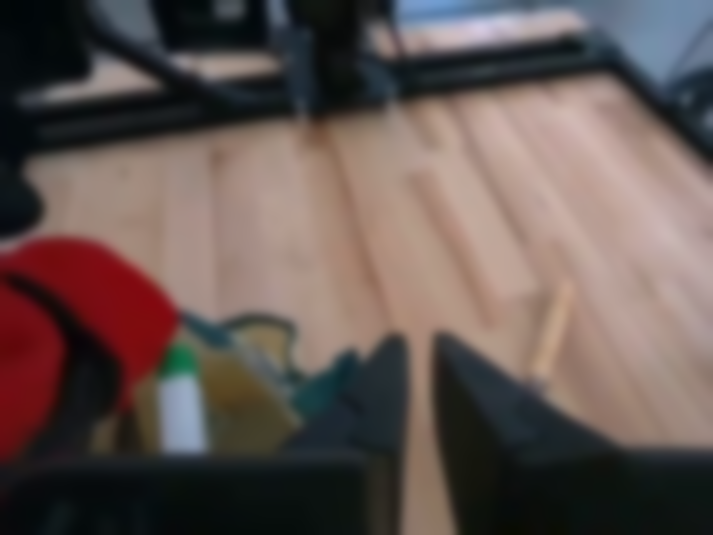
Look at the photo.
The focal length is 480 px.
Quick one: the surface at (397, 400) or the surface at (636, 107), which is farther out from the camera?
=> The surface at (636, 107)
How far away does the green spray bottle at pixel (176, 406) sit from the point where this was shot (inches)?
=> 7.3 inches
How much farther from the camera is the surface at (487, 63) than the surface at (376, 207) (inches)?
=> 6.1 inches
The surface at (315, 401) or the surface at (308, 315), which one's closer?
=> The surface at (315, 401)
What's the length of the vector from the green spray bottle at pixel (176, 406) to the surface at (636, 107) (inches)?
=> 24.5 inches
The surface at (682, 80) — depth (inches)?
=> 21.6 inches
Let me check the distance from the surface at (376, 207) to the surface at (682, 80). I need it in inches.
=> 15.8 inches
